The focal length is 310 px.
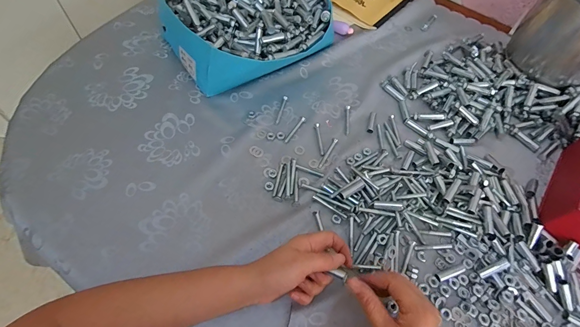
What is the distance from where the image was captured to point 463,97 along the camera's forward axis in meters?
0.54

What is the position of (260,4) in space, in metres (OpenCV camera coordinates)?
(-0.051, -0.274, 0.538)

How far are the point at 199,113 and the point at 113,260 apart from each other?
9.81 inches

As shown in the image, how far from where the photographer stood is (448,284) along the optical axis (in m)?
0.40

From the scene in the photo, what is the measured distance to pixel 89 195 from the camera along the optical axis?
42.8 centimetres

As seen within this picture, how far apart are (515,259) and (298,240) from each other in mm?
299

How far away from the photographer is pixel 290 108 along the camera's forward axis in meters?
0.53

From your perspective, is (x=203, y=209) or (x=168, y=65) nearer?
(x=203, y=209)

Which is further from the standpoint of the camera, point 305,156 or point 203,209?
point 305,156

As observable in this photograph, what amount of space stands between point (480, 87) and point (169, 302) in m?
0.58

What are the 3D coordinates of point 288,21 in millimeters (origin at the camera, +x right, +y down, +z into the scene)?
(-2, -238, 521)

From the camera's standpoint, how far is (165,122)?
49.8cm

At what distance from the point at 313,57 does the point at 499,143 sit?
35.9 centimetres

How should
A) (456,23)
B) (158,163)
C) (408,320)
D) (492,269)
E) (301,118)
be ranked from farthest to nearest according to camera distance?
(456,23) > (301,118) > (158,163) > (492,269) > (408,320)

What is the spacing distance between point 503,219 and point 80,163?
0.61 m

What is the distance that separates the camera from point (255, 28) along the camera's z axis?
50.6 cm

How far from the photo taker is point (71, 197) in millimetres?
422

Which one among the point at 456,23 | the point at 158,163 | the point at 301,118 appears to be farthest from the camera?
the point at 456,23

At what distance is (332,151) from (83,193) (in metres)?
0.36

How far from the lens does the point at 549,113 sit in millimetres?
540

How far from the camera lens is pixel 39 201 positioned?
417 millimetres

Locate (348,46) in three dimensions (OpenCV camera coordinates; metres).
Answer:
(0.117, -0.232, 0.619)

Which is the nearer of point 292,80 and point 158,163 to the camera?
point 158,163
